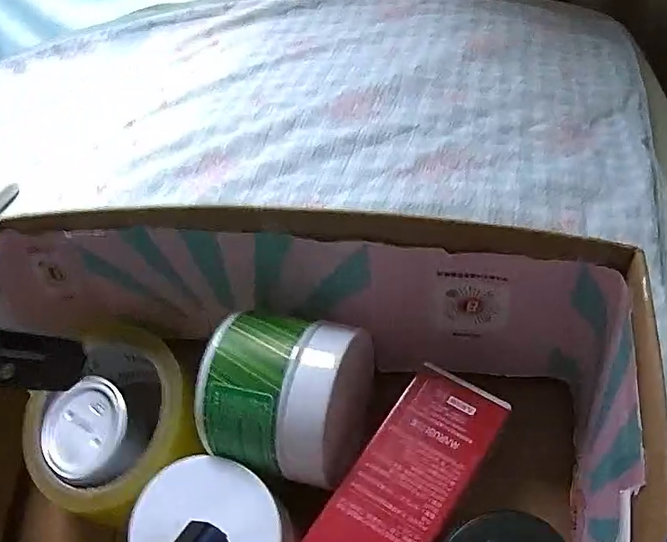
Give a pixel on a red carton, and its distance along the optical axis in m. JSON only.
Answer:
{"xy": [397, 498], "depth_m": 0.170}

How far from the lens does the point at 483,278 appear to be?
18.5 centimetres

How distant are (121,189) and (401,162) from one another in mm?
221

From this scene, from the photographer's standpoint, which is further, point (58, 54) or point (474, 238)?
point (58, 54)

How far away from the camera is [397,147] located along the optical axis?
0.359 metres

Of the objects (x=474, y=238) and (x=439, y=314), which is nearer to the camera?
(x=474, y=238)

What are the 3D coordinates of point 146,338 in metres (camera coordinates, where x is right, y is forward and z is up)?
(-0.093, 0.242, -0.029)

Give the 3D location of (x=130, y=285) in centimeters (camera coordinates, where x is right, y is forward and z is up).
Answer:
(-10.3, 24.7, -0.3)

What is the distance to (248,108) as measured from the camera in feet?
1.405

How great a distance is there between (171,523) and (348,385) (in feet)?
0.299

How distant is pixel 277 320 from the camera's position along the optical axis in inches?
8.22

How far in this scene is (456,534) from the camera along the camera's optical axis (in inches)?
6.21

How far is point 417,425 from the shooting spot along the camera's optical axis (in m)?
0.187

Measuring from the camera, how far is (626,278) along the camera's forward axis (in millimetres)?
161

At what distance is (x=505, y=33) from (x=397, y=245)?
1.292 ft

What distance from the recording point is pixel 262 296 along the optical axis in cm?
22.7

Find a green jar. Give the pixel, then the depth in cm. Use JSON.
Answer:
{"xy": [276, 389], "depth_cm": 18.7}

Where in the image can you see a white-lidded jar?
[205,514]

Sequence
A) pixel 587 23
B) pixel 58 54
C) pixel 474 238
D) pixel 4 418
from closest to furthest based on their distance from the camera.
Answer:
pixel 474 238 → pixel 4 418 → pixel 587 23 → pixel 58 54

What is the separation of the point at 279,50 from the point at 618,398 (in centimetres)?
46.4
